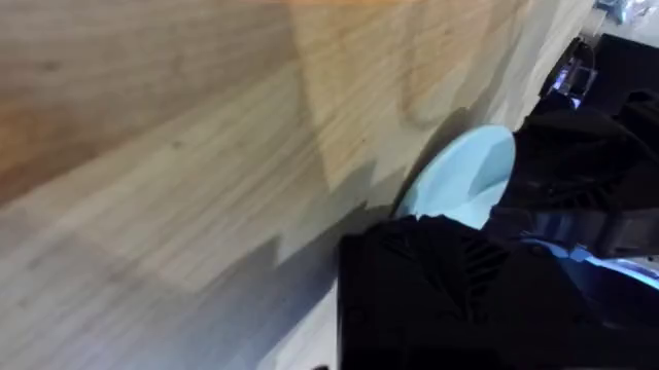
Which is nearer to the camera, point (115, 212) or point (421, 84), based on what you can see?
point (115, 212)

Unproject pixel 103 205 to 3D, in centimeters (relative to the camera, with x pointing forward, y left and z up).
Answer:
(5.5, 3.3, -0.2)

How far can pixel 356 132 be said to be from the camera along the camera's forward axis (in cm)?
12.0

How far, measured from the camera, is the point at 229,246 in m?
0.088

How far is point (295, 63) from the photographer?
77 millimetres

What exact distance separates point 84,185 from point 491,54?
0.824ft

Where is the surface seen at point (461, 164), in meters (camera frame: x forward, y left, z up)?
(0.209, -0.075, 0.013)

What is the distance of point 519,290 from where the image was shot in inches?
5.06

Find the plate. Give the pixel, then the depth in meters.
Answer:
[469, 169], 0.215 meters

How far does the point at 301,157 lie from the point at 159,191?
42 millimetres

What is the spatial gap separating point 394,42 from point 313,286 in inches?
3.92

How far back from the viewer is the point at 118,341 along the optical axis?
0.235 feet

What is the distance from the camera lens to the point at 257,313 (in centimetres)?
12.2

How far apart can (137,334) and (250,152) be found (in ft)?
0.142

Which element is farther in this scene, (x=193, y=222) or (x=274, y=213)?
(x=274, y=213)

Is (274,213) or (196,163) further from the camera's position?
(274,213)

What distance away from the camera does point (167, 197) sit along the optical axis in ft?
0.212

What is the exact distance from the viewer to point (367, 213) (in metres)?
0.173
